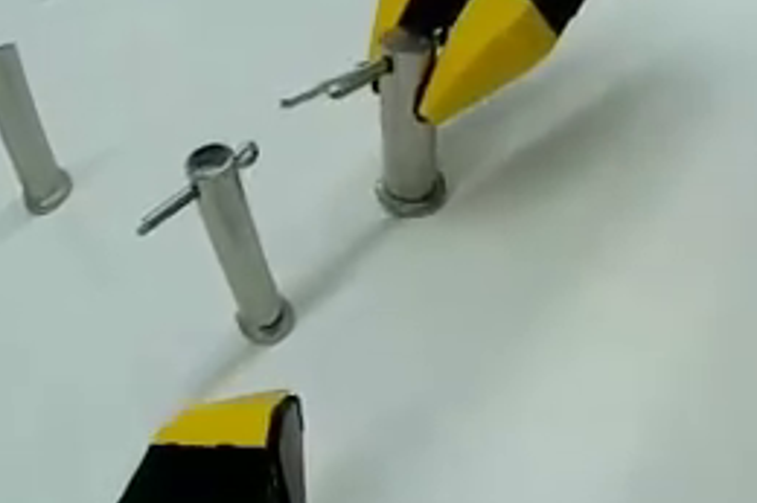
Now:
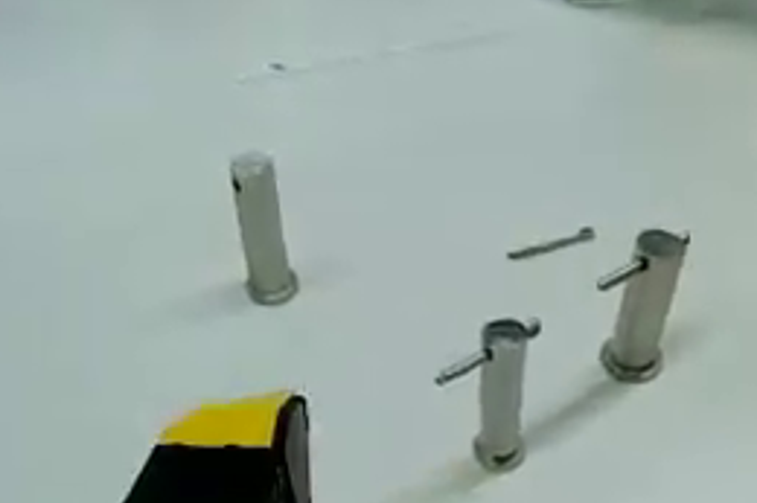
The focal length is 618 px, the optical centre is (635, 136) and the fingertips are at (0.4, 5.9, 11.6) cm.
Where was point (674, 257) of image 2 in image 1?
[425, 52]
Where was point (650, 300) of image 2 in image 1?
[406, 108]
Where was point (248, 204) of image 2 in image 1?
[1, 103]
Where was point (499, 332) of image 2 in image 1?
[204, 161]
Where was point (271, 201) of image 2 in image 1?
[23, 93]
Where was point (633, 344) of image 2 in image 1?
[401, 166]
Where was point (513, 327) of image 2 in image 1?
[219, 152]
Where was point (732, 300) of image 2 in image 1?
[529, 113]
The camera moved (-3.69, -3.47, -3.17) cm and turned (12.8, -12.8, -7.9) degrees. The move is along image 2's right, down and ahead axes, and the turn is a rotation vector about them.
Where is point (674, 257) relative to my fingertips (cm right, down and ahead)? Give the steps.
Match in image 1: (425, 52)
Lens distortion: too large to triangulate
Depth by eye ≈ 22.1 cm
Right of the camera = (x − centre x) × depth / focal length = (674 − 635) × 22.1 / 618 = 1.4 cm
Down from the camera = (y − centre y) × depth / focal length = (257 − 136) × 22.1 / 618 = 4.3 cm
From the fingertips = (right, down, depth) − fingertips = (1.4, 4.3, 22.1) − (0.4, 5.9, 11.6) = (1.0, -1.6, 10.5) cm
Would closing now pinch that exact spot? no
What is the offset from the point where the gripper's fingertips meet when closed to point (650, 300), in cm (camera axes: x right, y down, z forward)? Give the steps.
Match in image 1: (406, 108)
Lens distortion: too large to triangulate
Depth by eye ≈ 22.8 cm
Right of the camera ≈ 0.6 cm
Down from the camera ≈ 6.2 cm
From the fingertips = (right, down, depth) − fingertips = (0.6, 6.2, 22.8) − (0.4, 5.9, 11.6) = (0.2, 0.3, 11.2) cm
Would closing now pinch that exact spot? no
